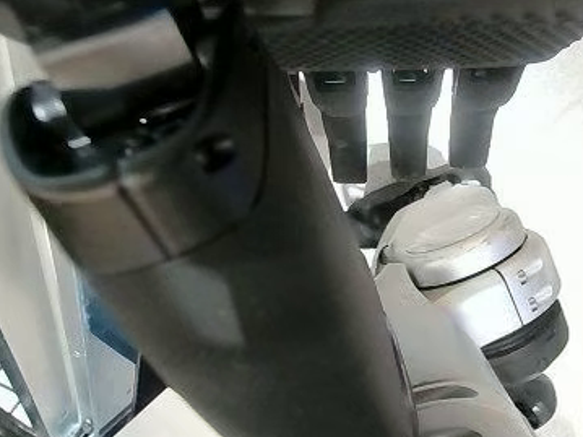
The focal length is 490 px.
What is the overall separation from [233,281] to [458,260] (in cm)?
20.0

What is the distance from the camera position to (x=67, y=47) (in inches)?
2.01

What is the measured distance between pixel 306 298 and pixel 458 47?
0.131 ft

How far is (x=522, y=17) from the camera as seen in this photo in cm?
5.7

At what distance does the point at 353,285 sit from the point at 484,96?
3.17 inches

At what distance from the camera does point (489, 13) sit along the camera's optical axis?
5.6cm

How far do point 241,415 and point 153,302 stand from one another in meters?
0.023

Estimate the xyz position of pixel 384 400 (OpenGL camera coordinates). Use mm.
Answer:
(15, -30, -78)

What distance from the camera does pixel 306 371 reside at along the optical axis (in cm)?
6.7

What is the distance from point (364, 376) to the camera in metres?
0.073

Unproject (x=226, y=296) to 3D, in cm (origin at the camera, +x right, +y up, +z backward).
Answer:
(-0.7, -0.9, -5.8)

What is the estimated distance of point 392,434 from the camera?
81mm

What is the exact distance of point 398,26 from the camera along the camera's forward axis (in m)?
0.060

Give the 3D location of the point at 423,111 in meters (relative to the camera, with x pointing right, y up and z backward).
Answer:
(0.039, 0.032, -0.147)

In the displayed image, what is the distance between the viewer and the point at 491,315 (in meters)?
0.233

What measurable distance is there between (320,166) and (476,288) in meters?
0.195

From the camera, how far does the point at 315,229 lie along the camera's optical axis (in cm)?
6.1
